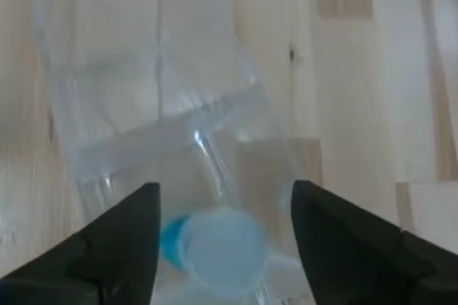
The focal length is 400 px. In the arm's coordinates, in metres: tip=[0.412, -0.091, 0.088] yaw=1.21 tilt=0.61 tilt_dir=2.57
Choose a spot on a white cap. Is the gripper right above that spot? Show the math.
White cap: pixel (218, 255)
Spot straight below the gripper: (187, 212)
Error right in the image ≈ -0.002 m
Error up in the image ≈ -0.016 m
Image right, in the arm's axes = (cos(yaw), sin(yaw)) = (cos(1.21), sin(1.21)) = (0.353, 0.936)
Image up, in the arm's axes = (-sin(yaw), cos(yaw)) = (-0.936, 0.353)
Move = error right · image right + error up · image up = -0.002 · (0.353, 0.936) + (-0.016) · (-0.936, 0.353) = (0.014, -0.008) m
New position = tip + move = (0.412, -0.091) + (0.014, -0.008) = (0.426, -0.099) m
Length of the move = √(0.014² + (-0.008)²) = 0.016 m
Lined up (within 0.02 m)? 0.016 < 0.02, so yes
